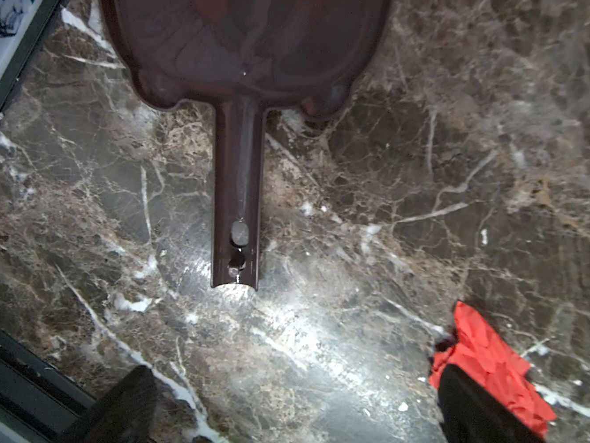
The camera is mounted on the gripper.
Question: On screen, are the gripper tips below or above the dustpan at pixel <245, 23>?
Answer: Below.

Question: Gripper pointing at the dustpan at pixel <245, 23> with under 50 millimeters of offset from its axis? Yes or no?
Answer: No.

